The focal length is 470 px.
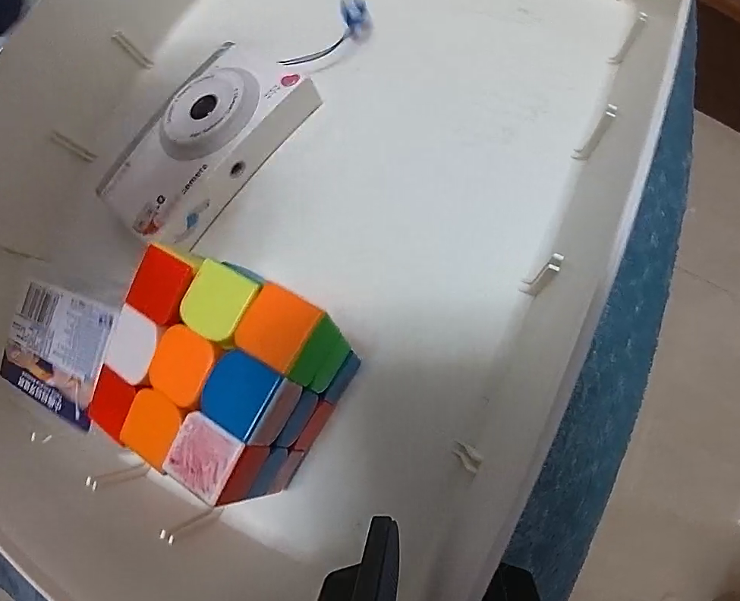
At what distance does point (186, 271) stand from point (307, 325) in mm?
39

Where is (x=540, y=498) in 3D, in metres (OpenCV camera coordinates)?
(0.058, 0.067, 0.142)

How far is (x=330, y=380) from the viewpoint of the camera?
0.143 metres

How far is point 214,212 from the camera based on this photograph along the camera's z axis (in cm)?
18.3

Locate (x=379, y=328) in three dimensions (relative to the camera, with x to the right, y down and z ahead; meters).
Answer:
(0.003, 0.010, 0.167)

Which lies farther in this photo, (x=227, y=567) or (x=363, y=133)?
(x=363, y=133)

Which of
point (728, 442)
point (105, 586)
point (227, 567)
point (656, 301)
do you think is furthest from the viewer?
point (728, 442)

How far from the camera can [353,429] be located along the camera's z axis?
161 mm

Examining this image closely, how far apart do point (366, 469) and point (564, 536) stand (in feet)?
0.246

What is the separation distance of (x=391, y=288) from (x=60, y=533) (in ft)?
0.461

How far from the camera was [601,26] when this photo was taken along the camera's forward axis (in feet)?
0.592

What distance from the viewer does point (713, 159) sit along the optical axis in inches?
31.77

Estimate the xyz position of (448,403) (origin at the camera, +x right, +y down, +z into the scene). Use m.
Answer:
(0.027, 0.035, 0.156)

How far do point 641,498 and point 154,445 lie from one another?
0.867 meters

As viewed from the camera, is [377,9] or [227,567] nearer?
[227,567]

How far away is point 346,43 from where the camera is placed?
201mm

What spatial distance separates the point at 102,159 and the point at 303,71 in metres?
0.113

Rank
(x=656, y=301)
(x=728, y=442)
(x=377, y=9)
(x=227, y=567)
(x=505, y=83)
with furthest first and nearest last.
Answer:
1. (x=728, y=442)
2. (x=377, y=9)
3. (x=505, y=83)
4. (x=656, y=301)
5. (x=227, y=567)

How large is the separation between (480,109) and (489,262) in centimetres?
6.8

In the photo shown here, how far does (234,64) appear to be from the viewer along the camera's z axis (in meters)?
0.184

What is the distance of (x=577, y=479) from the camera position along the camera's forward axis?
140 millimetres

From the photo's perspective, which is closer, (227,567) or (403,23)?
(227,567)

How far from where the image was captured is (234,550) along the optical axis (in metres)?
0.142
